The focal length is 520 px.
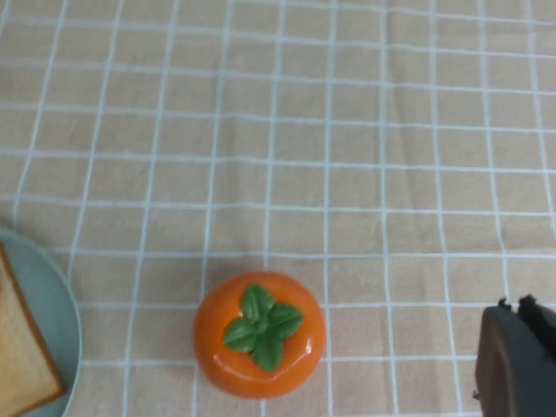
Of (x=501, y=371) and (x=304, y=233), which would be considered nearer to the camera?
(x=501, y=371)

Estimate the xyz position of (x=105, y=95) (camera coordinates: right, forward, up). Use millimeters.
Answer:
(-149, 468, 98)

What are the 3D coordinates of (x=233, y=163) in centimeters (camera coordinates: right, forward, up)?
(-3.8, 44.6, 3.8)

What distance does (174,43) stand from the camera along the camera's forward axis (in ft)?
1.60

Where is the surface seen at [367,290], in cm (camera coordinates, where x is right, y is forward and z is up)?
(7.0, 40.7, -6.4)

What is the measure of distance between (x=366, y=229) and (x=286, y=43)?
0.19m

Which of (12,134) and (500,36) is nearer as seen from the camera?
(12,134)

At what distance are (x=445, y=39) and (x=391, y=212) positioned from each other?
0.622 feet

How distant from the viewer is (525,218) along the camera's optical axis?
1.421ft

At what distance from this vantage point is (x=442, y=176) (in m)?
0.45

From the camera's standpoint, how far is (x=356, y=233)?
0.42 m

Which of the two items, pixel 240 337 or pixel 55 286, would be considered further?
pixel 55 286

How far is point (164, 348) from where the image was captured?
0.39 metres

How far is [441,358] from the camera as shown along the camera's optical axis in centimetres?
38.8

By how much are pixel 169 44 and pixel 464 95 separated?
0.27 m

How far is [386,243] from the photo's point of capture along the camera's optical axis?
0.42 meters

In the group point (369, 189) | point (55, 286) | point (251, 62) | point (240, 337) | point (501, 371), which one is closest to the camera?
point (501, 371)

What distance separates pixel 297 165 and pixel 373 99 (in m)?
0.10

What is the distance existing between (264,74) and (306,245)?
6.51 inches

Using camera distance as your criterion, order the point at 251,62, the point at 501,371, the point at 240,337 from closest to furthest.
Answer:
the point at 501,371, the point at 240,337, the point at 251,62

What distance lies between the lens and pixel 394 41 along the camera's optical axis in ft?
1.63

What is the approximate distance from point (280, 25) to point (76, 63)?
0.612 feet

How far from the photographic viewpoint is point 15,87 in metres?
0.47
